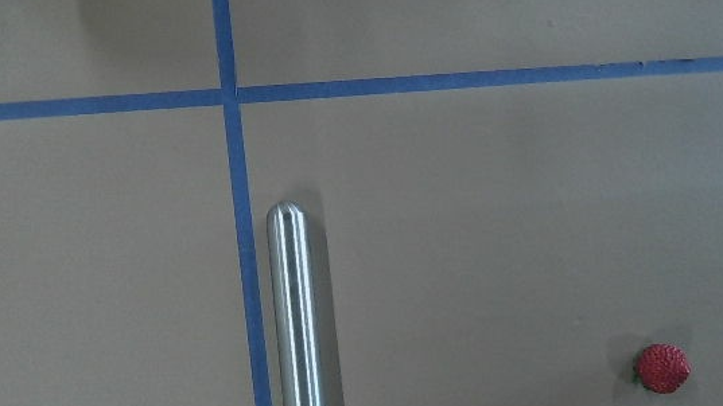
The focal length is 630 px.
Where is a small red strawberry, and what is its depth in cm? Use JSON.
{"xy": [661, 363], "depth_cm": 39.1}
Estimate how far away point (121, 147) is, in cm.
37.0
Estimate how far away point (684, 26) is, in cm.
41.4
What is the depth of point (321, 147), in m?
0.385
